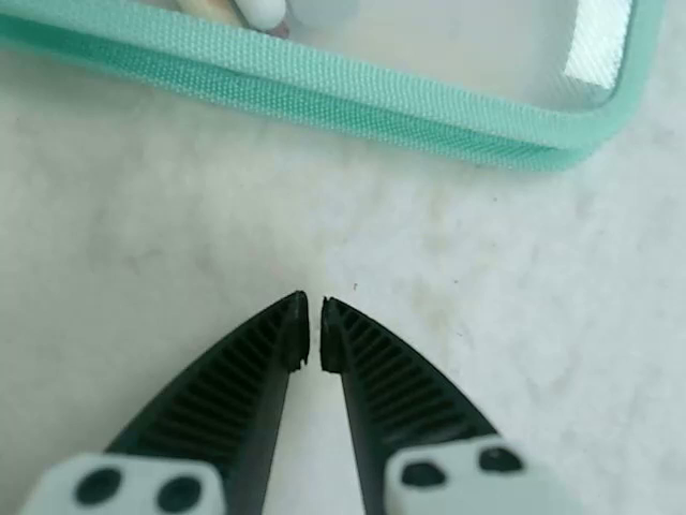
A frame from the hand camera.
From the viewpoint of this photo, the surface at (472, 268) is 184 mm away.
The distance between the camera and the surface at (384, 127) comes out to 179 mm.
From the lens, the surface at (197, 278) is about 175 mm away.
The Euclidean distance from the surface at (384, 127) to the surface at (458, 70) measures 39 mm.
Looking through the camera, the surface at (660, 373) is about 186 mm away.
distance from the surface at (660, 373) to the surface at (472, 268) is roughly 83 mm
